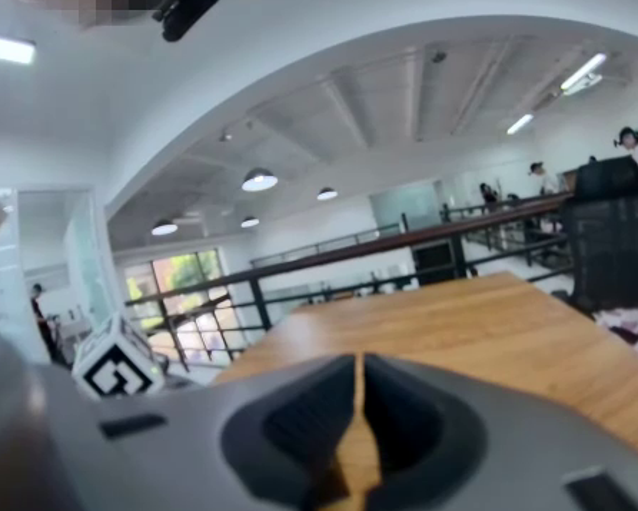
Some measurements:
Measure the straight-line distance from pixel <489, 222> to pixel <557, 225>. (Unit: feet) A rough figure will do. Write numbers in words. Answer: Eight feet.
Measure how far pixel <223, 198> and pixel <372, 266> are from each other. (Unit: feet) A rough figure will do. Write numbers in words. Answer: Sixteen feet.
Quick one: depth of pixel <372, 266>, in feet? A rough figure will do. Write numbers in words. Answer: Twenty feet.
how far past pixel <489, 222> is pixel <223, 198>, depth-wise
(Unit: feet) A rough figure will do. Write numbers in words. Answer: Eighteen feet.
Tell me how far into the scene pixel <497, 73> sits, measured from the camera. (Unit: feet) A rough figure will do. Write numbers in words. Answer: Eight feet.
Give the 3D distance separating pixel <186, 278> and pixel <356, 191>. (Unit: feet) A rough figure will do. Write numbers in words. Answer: Nineteen feet.
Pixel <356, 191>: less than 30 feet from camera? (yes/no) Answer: Yes.
